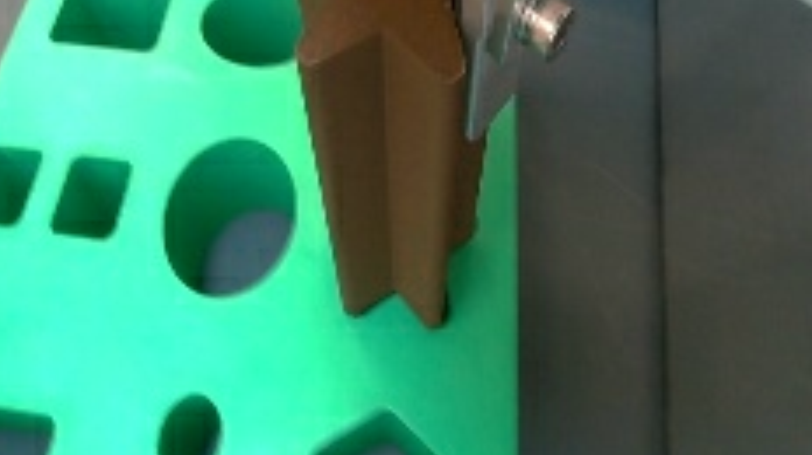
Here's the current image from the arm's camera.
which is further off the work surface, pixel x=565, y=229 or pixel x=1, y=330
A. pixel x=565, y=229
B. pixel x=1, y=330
B

